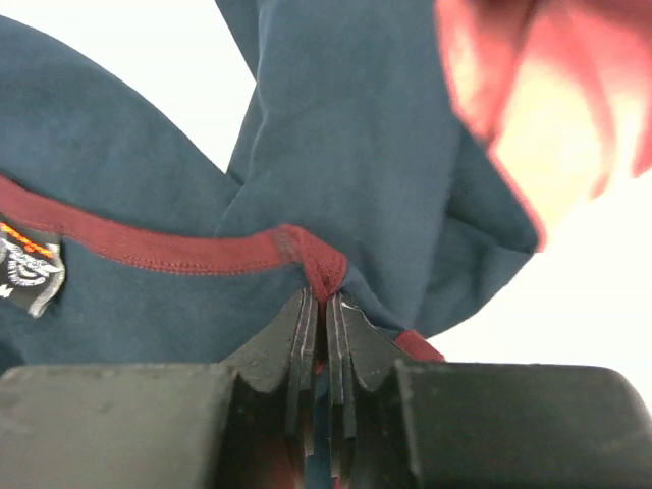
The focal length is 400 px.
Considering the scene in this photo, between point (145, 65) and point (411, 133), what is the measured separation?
15.3 cm

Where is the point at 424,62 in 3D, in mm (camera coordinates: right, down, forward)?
(42, -76, 167)

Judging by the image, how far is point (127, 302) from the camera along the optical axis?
0.568ft

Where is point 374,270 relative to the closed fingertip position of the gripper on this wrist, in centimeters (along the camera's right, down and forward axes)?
(2.4, -0.7, 2.2)

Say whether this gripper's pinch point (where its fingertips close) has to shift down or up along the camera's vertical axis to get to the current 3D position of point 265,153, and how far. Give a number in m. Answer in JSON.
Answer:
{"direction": "up", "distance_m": 0.058}

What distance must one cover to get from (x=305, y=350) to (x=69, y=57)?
0.643 feet

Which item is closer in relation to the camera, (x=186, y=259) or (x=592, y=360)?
(x=186, y=259)

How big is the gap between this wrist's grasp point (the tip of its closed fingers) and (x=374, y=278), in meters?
0.033

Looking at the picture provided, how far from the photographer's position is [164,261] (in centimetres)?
17.2

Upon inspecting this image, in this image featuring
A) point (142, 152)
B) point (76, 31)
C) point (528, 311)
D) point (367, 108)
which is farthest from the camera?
point (528, 311)

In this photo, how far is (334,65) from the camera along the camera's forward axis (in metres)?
0.167

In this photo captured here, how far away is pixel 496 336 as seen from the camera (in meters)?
0.255

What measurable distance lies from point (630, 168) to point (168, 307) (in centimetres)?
22.0

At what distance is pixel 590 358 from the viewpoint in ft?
0.862

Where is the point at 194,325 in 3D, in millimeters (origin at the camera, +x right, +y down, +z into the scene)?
(-56, 35, 171)

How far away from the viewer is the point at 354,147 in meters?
0.170

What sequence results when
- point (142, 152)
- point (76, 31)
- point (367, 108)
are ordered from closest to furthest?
point (367, 108) → point (142, 152) → point (76, 31)

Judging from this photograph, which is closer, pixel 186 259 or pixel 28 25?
pixel 186 259

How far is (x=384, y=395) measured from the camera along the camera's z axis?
43 millimetres

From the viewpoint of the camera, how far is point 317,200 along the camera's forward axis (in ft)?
0.563

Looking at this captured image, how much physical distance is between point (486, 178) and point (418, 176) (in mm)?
35

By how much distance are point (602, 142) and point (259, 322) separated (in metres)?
0.171

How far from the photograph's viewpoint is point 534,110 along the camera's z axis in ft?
0.584

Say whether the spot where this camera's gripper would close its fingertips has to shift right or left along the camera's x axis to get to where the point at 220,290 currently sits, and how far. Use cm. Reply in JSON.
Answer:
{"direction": "left", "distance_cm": 4.1}

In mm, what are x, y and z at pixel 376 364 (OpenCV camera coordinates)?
(10, 24, 79)

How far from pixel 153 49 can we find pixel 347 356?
21.0 centimetres
